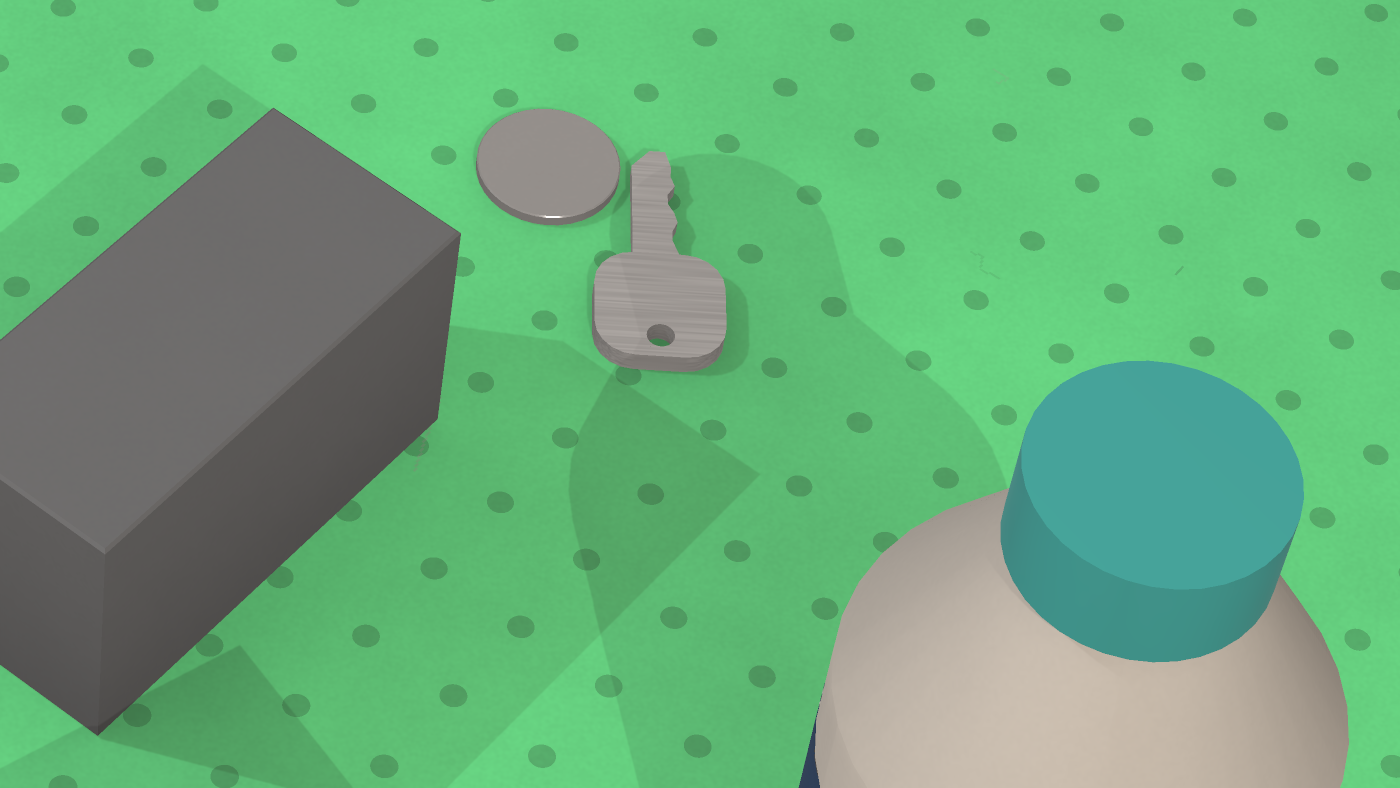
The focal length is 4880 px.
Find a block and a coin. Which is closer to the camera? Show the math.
Block: pixel (208, 407), depth: about 61.9 cm
Coin: pixel (548, 166), depth: about 70.2 cm
Comparison: 61.9 < 70.2
Answer: block
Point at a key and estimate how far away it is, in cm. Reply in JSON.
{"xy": [657, 287], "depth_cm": 68.9}
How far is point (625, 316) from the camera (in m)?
0.685
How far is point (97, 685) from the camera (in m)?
0.626
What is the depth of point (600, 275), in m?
0.689
